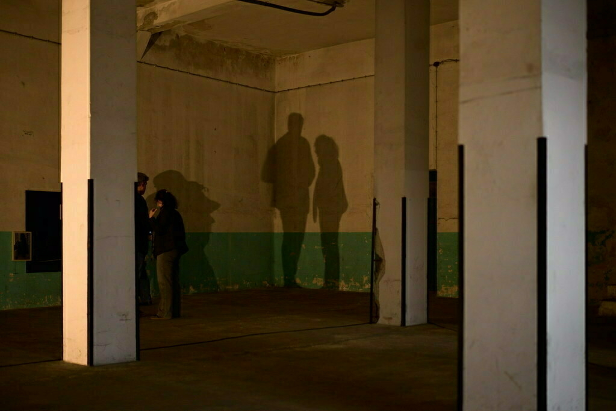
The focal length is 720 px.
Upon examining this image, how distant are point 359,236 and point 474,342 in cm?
913

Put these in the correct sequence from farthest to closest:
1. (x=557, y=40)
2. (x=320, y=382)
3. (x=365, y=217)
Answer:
(x=365, y=217)
(x=320, y=382)
(x=557, y=40)

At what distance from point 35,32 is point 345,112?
5.49 meters

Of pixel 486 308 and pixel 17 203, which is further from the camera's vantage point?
pixel 17 203

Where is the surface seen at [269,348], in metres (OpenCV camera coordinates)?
(-0.36, 1.33, 6.72)

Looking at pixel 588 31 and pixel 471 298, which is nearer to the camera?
pixel 471 298

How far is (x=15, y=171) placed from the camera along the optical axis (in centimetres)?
1024

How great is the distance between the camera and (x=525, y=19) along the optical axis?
3721 millimetres

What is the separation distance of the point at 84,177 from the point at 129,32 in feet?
4.30

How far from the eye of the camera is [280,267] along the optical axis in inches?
556

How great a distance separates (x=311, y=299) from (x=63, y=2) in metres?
6.77

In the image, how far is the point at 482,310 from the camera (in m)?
3.87

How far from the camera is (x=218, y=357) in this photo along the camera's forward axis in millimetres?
6254

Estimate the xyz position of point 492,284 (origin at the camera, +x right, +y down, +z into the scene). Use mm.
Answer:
(982, 419, 3826)

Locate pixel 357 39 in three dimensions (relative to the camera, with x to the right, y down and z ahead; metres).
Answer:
(0.91, -3.01, 13.02)

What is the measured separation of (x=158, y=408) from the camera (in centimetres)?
443

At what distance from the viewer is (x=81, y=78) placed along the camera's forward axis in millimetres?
5980

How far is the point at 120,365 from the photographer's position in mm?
5848

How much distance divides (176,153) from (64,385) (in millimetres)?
7694

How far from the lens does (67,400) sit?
465 centimetres

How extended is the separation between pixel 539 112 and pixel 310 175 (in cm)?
1020

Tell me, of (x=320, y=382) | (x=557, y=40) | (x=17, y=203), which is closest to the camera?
(x=557, y=40)

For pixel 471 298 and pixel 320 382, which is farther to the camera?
pixel 320 382
